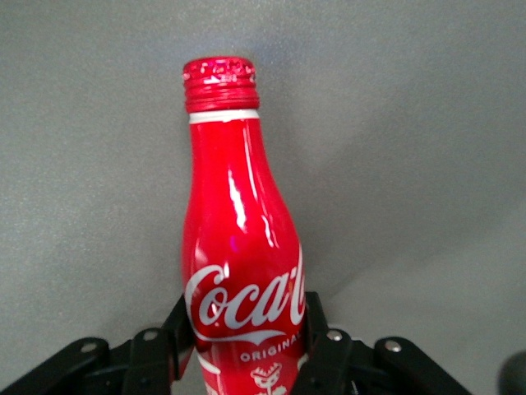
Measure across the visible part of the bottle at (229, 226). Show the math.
Real size ≈ 4.0 cm
Opposite edges: (183, 229), (292, 223)
Size in pixels = √((292 - 183)² + (229 - 223)²) = 109 px
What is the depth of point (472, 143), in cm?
16.1
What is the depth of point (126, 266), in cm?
15.1
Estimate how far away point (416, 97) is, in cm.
15.2
